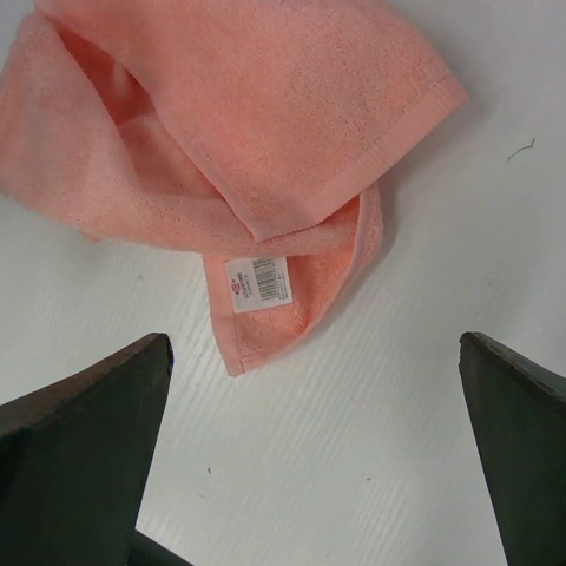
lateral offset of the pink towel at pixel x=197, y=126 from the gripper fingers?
left 6.6 centimetres
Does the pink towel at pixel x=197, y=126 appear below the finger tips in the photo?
no
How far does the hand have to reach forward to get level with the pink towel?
roughly 16.8 centimetres
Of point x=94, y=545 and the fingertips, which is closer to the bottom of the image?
point x=94, y=545
